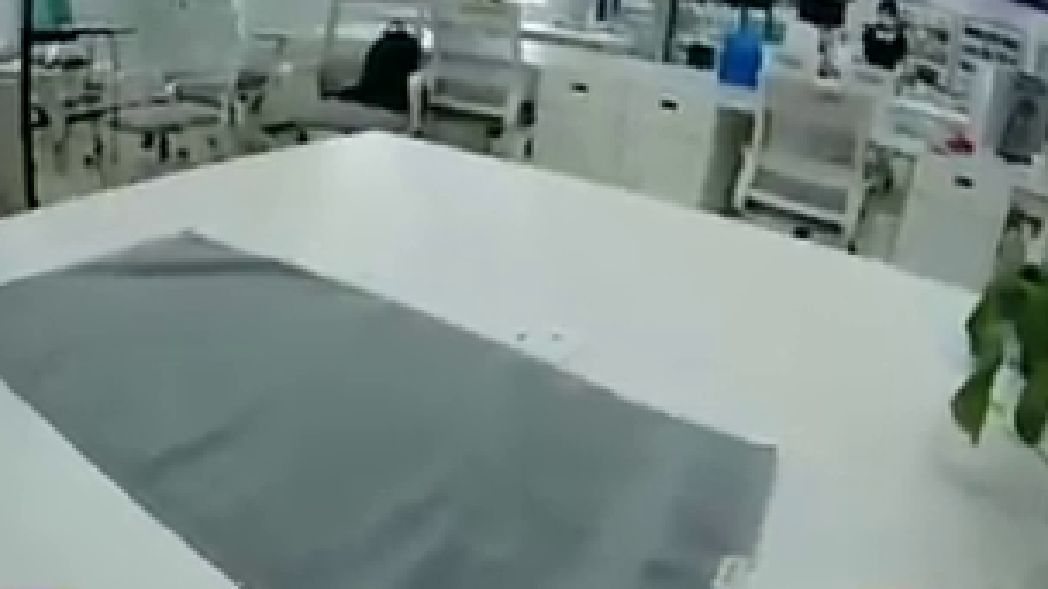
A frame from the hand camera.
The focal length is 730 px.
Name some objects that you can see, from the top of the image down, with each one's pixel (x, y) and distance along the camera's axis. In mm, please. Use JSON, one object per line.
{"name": "black backpack", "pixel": [391, 63], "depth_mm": 3002}
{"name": "white office chair", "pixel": [474, 70], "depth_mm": 3105}
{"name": "white cabinet", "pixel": [642, 125], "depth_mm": 2785}
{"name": "white office chair", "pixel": [804, 163], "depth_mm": 2445}
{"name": "white cabinet", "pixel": [956, 211], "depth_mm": 2149}

